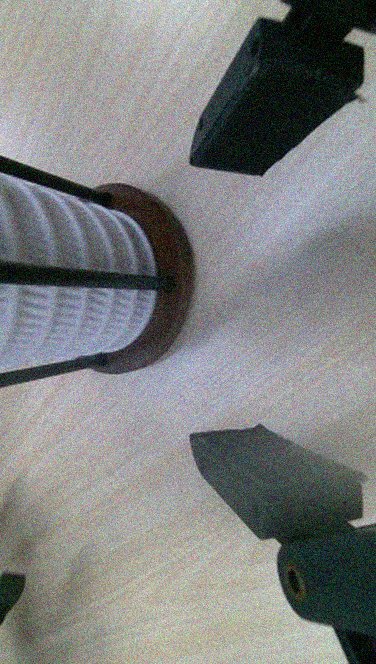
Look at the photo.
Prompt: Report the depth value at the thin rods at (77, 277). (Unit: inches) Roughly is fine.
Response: Approximately 5 in.

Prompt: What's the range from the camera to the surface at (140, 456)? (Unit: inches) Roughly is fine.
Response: Approximately 8 in.

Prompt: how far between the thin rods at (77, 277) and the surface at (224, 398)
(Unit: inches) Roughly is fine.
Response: Approximately 4 in.

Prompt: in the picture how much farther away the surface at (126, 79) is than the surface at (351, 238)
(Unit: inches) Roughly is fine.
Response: Approximately 2 in.

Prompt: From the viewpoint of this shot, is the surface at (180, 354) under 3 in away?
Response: Nope.

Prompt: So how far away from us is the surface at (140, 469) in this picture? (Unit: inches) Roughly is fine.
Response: Approximately 8 in.

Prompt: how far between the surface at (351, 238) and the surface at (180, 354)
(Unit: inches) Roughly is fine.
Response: Approximately 4 in.

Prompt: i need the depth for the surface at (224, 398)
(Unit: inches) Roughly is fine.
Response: Approximately 7 in.

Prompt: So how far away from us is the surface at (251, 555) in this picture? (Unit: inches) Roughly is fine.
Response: Approximately 7 in.

